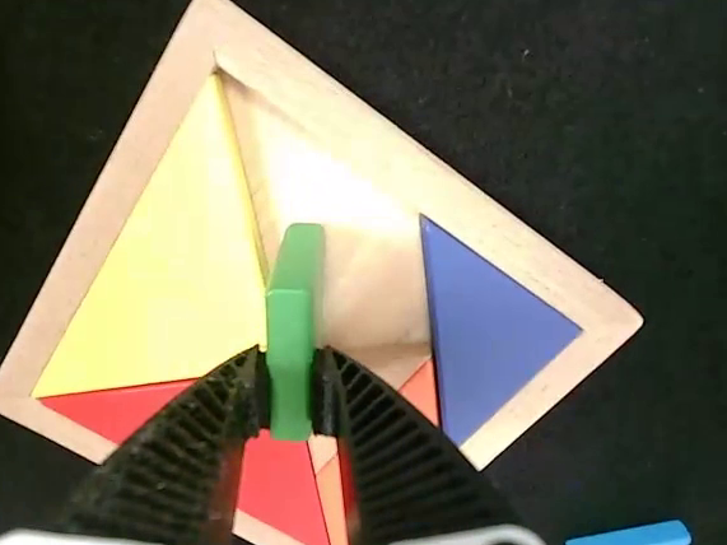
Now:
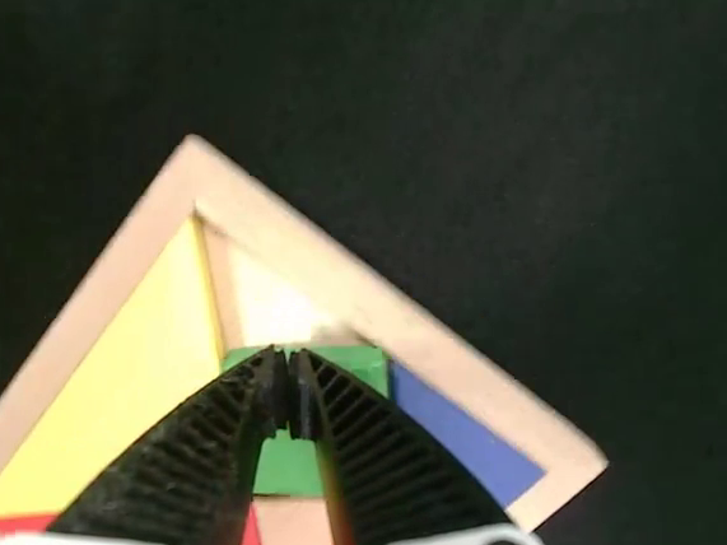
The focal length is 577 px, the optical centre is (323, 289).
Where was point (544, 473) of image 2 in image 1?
[582, 330]
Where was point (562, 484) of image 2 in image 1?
[599, 342]
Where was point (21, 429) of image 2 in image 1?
[69, 310]
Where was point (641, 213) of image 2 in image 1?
[684, 44]
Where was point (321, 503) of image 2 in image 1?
hidden
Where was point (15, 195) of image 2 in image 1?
[38, 72]
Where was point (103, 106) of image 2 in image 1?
out of view
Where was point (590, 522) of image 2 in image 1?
[631, 383]
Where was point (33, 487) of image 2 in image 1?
[86, 365]
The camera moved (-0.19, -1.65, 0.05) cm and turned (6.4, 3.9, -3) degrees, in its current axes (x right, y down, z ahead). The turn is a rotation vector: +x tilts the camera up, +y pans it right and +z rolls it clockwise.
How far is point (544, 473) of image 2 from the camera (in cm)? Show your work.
Same point in image 1: (582, 330)
Lens distortion: small
Corrected for the turn = (582, 330) rotated by (-6.4, -3.9, 3) degrees = (536, 406)
Parallax in y = 406 − 473 = -67 px
Pixels from centre = 406 − 289 = 117 px
Depth = (focal length × move down − pixels from centre × move ahead) ÷ parallax = (577 × (-1.65) − 117 × 0.05) ÷ (-67) = (-952.05 − 5.85) ÷ (-67) = -957.9 ÷ (-67) = 14.3 cm
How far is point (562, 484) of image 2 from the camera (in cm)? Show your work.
Same point in image 1: (599, 342)
Lens distortion: small
Corrected for the turn = (599, 342) rotated by (-6.4, -3.9, 3) degrees = (552, 419)
Parallax in y = 419 − 484 = -65 px
Pixels from centre = 419 − 289 = 130 px
Depth = (focal length × move down − pixels from centre × move ahead) ÷ parallax = (577 × (-1.65) − 130 × 0.05) ÷ (-65) = (-952.05 − 6.5) ÷ (-65) = -958.55 ÷ (-65) = 14.7 cm
